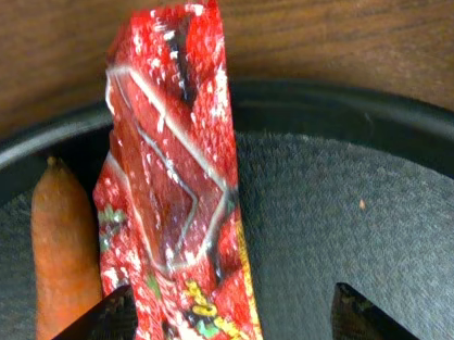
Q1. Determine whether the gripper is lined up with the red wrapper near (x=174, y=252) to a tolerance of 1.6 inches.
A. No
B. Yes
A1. B

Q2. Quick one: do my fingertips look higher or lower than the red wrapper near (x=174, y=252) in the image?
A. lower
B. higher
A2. A

